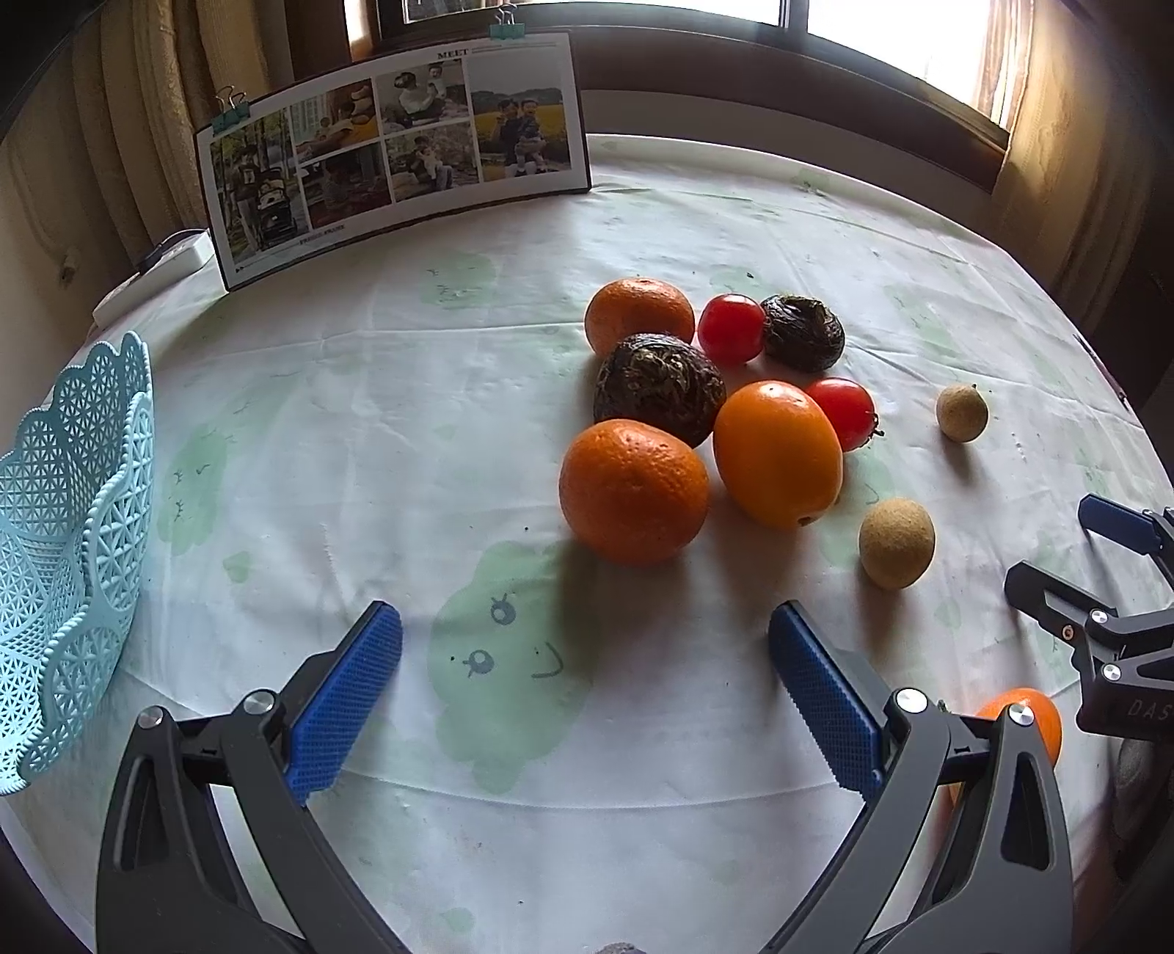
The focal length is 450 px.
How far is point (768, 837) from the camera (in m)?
0.078
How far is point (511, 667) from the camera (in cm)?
10.6
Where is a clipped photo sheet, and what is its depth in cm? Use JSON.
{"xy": [397, 140], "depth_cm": 22.9}
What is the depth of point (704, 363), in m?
0.133
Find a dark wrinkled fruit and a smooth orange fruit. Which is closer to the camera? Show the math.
Dark wrinkled fruit: pixel (805, 336), depth ≈ 15.9 cm
Smooth orange fruit: pixel (633, 488), depth ≈ 10.0 cm
Compare the depths: 10.0 < 15.9
Closer to the camera: smooth orange fruit
